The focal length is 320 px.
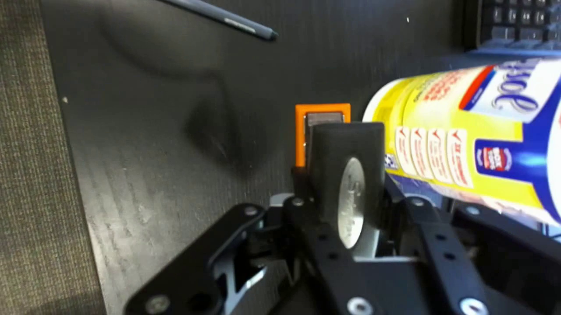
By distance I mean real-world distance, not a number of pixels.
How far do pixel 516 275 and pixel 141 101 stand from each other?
0.802 feet

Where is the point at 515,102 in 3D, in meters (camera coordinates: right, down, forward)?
(0.128, -0.031, 0.177)

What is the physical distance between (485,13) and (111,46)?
1.125 feet

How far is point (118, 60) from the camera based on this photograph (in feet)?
0.773

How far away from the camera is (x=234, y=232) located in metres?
0.107

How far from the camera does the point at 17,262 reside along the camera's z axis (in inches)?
32.67

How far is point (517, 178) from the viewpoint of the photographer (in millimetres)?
177

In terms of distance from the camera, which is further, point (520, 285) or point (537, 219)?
point (537, 219)

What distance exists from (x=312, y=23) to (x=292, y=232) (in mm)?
235

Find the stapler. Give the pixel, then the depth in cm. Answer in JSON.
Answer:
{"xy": [346, 142], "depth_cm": 13.9}

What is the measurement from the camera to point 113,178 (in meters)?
0.243

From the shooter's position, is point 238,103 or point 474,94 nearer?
point 474,94

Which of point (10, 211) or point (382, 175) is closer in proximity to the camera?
point (382, 175)

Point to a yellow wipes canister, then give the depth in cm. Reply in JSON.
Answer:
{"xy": [465, 140], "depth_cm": 20.2}

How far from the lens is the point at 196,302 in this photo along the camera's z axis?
8.3cm

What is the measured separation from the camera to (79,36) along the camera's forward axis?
226mm

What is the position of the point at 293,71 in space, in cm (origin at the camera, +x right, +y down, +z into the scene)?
(1.0, -7.8, 28.7)

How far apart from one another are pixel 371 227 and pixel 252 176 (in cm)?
15.2

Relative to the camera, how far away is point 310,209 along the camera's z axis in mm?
126
